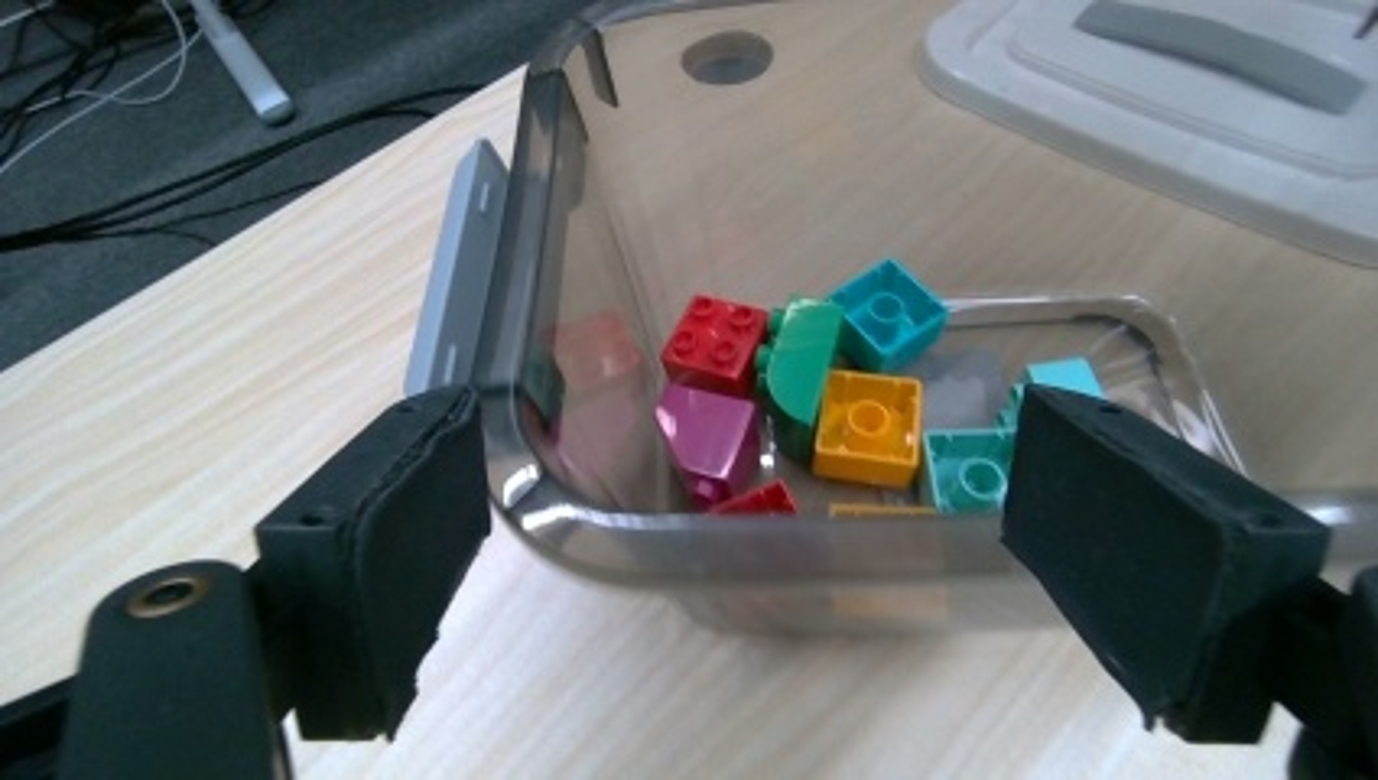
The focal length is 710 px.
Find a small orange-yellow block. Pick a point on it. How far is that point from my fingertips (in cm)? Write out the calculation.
Where the fingertips would meet: pixel (748, 437), depth ≈ 11.4 cm
Small orange-yellow block: pixel (869, 446), depth ≈ 22.8 cm
Forward = object depth - fingertip depth = 22.8 - 11.4 = 11.4 cm
Right of the fingertips ≈ 4.9 cm
Down from the fingertips ≈ 1.1 cm
Straight-line distance = √(forward² + right² + down²) = √(11.4² + 4.9² + 1.1²) = 12.5 cm
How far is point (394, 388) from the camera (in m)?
0.29
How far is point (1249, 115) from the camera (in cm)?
30.5
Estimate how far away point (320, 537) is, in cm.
6.3
